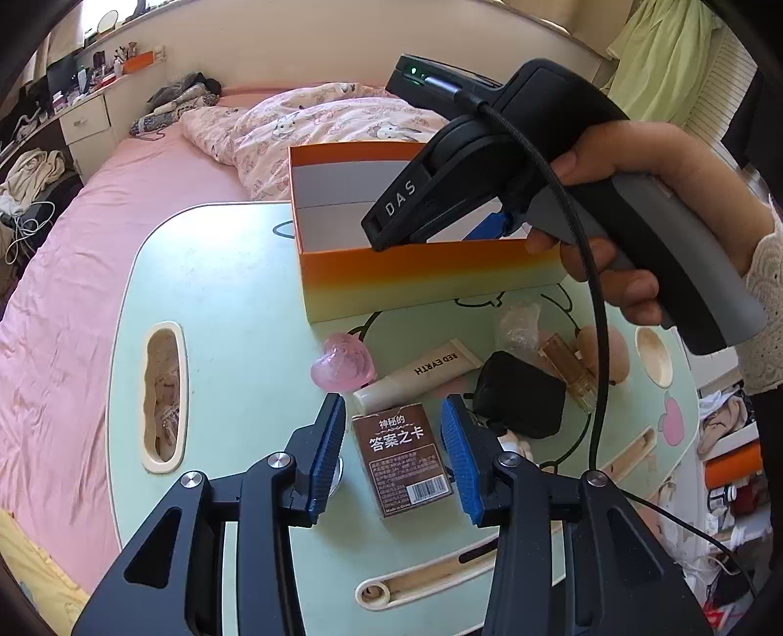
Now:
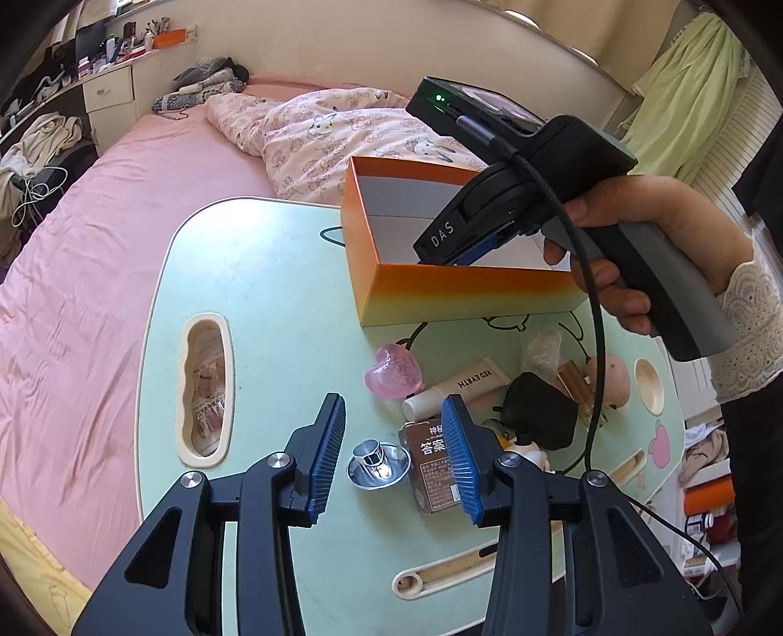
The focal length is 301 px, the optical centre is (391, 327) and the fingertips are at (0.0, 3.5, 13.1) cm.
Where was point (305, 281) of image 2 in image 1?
[255, 279]
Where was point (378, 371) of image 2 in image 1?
[323, 363]
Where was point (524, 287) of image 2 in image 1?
[495, 261]
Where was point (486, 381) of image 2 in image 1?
[451, 366]
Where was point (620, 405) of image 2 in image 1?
[620, 381]
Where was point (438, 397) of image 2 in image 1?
[391, 388]
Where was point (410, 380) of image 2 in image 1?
[360, 371]
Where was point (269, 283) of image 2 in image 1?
[222, 285]
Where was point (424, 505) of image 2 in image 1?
[378, 508]
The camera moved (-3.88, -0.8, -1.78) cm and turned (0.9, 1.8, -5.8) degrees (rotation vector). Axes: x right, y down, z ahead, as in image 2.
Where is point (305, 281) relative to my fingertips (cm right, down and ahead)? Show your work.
In image 1: (255, 279)
Lens distortion: too large to triangulate
Depth ≈ 22.5 cm
Right of the camera ≈ -6.6 cm
Down from the camera ≈ -3.5 cm
From the fingertips = (right, down, depth) - fingertips = (-6.6, -3.5, 22.5) - (0.0, 3.5, 13.1) = (-6.6, -7.0, 9.4) cm
If I closed now, would that point be between the fingertips? no
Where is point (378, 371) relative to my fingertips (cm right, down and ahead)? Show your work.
In image 1: (323, 363)
Lens distortion: small
Corrected for the turn = (323, 363) rotated by (-0.9, -1.8, 5.8) degrees = (309, 360)
Disparity in x = 309 - 378 = -69 px
Pixels from centre = 309 - 391 = -82 px
Depth = (focal length * move right - pixels from centre * move ahead) / disparity = (301 * (-3.88) - (-82) * (-1.78)) / (-69) = (-1167.88 - 145.96) / (-69) = -1313.84 / (-69) = 19.0 cm
Right of the camera = (x - centre x) * depth / focal length = (378 - 391) * 19.0 / 301 = -0.8 cm
Down from the camera = (y - centre y) * depth / focal length = (371 - 327) * 19.0 / 301 = 2.8 cm
From the fingertips = (right, down, depth) - fingertips = (-0.8, 2.8, 19.0) - (0.0, 3.5, 13.1) = (-0.8, -0.7, 5.9) cm
If I closed now, would that point be between the fingertips? no
